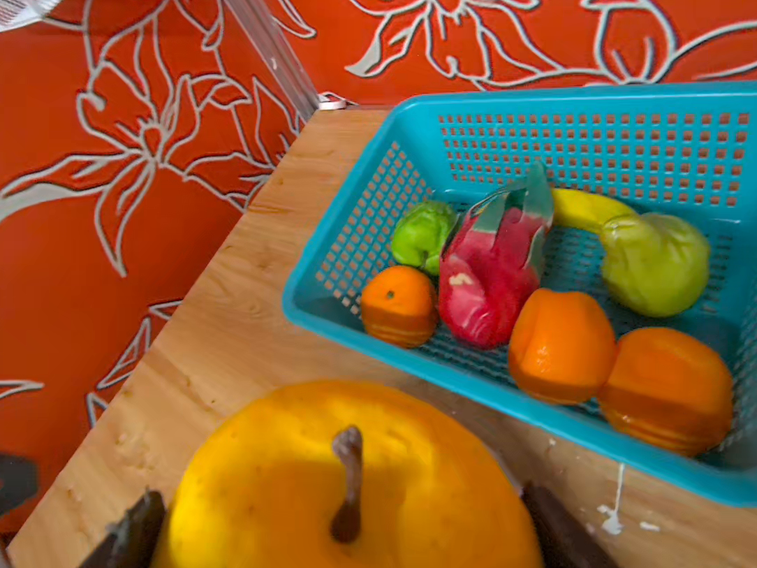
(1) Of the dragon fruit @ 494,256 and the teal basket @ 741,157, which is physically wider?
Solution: The teal basket
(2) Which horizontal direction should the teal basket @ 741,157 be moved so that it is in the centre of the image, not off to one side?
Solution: Left
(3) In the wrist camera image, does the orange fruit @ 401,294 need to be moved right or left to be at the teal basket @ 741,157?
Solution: Right
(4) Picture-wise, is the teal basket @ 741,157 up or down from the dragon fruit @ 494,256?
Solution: Up
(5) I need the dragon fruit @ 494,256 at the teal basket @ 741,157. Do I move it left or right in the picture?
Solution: Right
